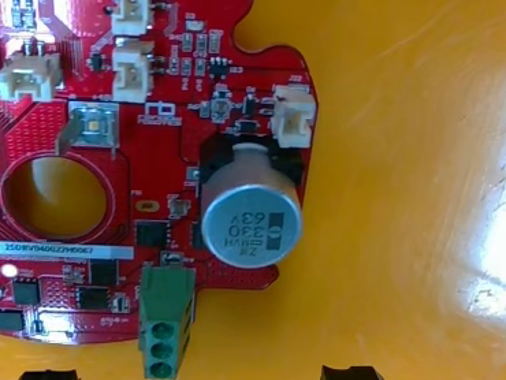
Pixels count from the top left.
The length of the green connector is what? Around 0.020 m
